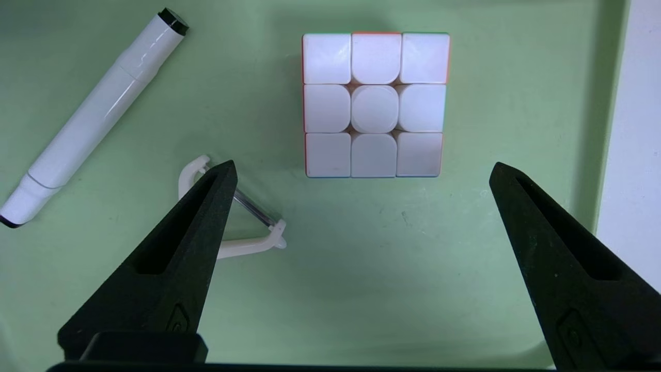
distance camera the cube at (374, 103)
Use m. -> 0.134
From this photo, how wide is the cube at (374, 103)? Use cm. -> 1.9
